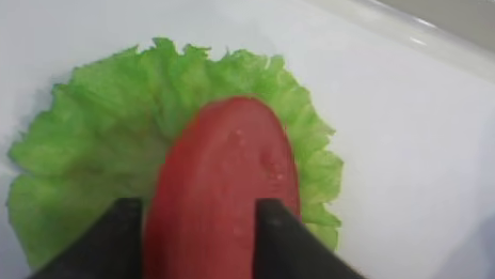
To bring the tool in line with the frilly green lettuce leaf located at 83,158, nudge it left.
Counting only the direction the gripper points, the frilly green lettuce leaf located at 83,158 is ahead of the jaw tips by 6.3 centimetres.
